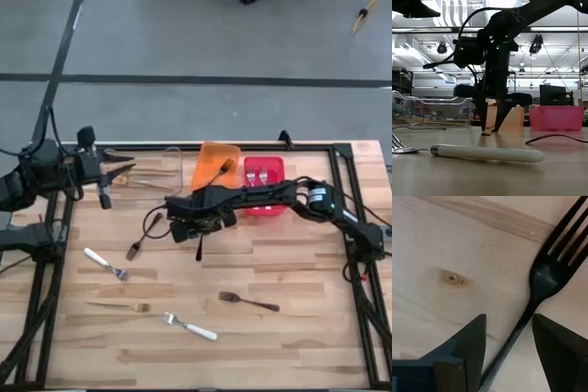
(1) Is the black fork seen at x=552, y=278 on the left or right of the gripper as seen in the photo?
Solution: right
